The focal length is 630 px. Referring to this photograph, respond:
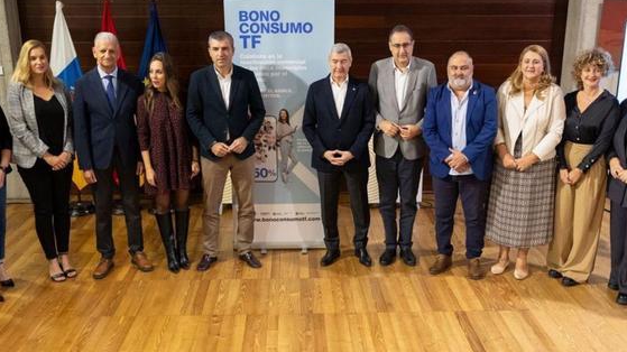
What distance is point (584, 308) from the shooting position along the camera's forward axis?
14.1 ft

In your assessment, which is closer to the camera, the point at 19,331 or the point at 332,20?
the point at 19,331

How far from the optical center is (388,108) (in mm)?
4752

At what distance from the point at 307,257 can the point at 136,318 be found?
1.58 meters

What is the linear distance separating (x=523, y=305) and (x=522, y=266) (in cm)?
52

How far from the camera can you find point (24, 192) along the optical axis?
700 cm

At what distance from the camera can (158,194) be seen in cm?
477

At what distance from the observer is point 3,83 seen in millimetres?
6617

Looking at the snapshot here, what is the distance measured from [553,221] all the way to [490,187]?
517mm

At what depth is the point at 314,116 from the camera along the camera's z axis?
4.84 metres

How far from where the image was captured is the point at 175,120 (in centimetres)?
461

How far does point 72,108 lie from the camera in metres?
4.60

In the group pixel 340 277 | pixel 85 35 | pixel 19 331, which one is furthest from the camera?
pixel 85 35

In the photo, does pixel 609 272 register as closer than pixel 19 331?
No

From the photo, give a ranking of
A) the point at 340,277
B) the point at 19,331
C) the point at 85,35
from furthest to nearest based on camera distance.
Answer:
the point at 85,35
the point at 340,277
the point at 19,331

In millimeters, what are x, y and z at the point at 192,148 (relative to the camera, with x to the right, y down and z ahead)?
(-925, -208, 4852)

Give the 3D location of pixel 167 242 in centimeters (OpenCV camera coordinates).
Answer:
(-115, 53, 500)

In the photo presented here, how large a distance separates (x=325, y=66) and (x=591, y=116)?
1.97 m

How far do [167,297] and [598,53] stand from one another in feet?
11.2

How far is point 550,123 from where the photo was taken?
442 cm

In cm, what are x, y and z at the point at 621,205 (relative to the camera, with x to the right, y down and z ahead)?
(204, 20, 419)

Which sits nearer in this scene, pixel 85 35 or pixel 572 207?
pixel 572 207

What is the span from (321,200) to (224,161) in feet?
2.70
